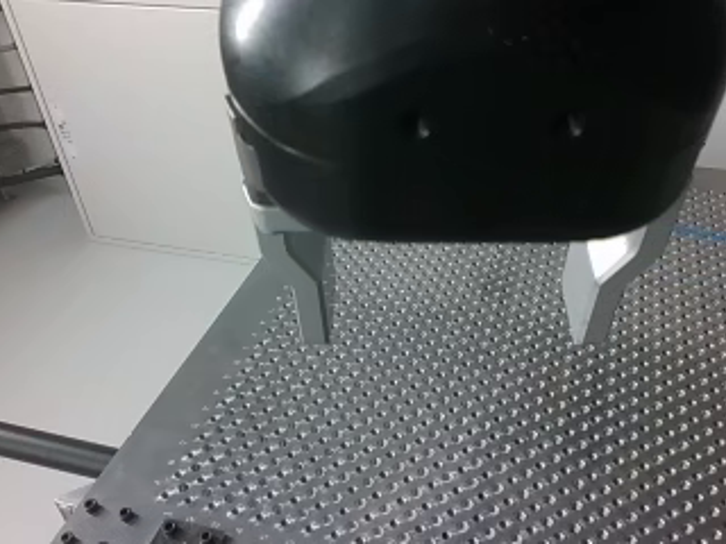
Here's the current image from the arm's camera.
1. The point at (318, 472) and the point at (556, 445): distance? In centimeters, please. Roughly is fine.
Roughly 20 cm.
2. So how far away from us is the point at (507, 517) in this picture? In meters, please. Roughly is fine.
Roughly 0.51 m.
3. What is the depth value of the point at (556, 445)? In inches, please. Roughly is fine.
Roughly 22 in.
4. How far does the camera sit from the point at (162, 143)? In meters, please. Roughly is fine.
Roughly 1.77 m.
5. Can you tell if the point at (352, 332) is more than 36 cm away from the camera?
Yes.
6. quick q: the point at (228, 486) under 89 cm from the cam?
Yes.
